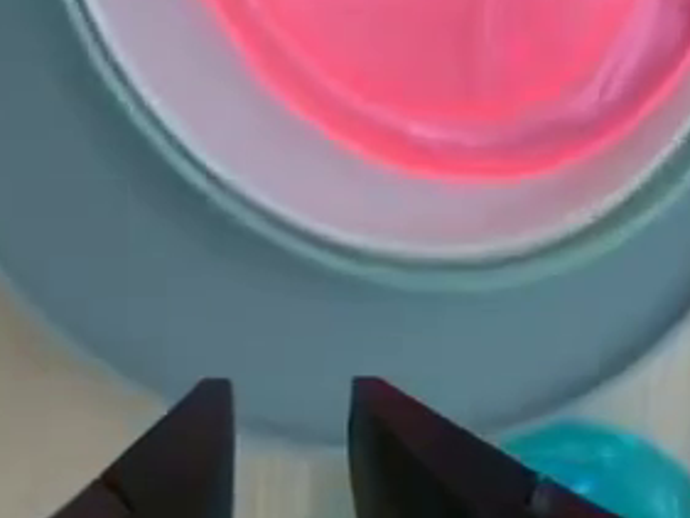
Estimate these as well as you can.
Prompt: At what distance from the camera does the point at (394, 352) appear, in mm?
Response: It's roughly 225 millimeters from the lens.

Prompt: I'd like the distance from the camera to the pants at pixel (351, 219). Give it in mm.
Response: I'd need a view that shows the pants, and this one doesn't.

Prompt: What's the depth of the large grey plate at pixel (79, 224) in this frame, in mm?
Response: That's 183 millimeters.

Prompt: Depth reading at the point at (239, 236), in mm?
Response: That's 203 millimeters.

